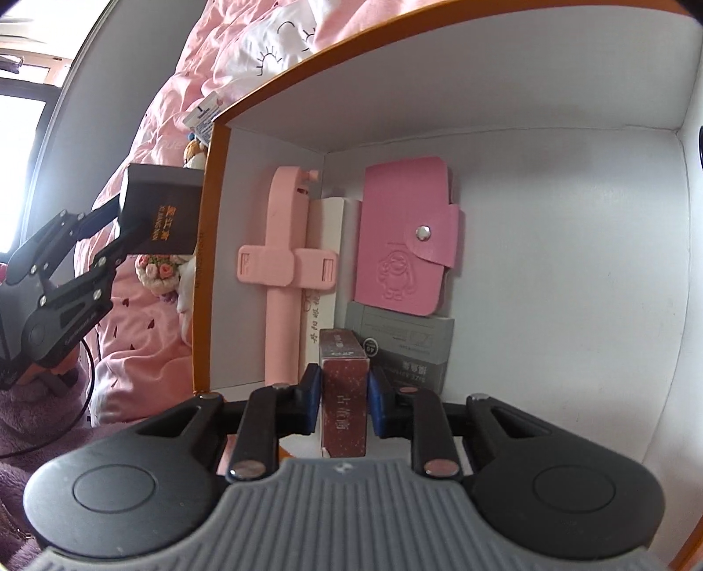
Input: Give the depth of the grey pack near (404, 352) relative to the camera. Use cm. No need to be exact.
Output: 21 cm.
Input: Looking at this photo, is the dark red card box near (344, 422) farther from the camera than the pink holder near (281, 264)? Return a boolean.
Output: False
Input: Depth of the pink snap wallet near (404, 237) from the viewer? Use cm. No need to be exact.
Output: 21 cm.
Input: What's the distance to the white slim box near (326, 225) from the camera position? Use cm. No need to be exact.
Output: 24 cm.
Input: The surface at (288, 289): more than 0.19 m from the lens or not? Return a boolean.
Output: True
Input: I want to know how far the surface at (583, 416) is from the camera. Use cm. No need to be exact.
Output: 14 cm.
